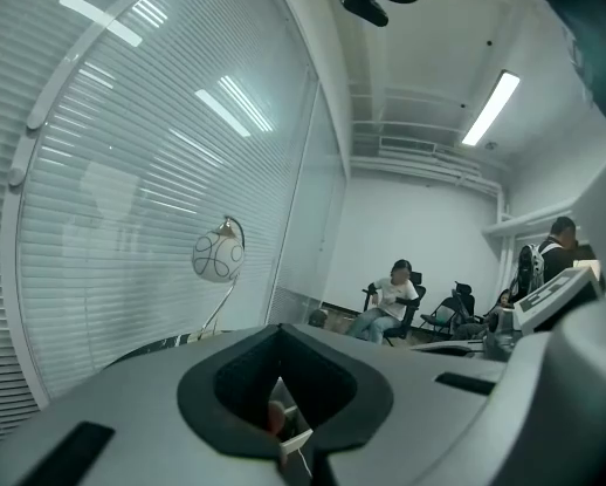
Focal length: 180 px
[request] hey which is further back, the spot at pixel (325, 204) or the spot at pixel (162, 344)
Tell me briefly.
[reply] Looks like the spot at pixel (325, 204).
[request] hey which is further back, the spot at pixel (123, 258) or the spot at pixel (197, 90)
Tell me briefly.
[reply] Looks like the spot at pixel (197, 90).
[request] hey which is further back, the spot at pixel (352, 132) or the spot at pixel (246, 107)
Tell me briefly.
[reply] Looks like the spot at pixel (352, 132).
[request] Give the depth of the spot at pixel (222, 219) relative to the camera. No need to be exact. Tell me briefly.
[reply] Roughly 23 inches.
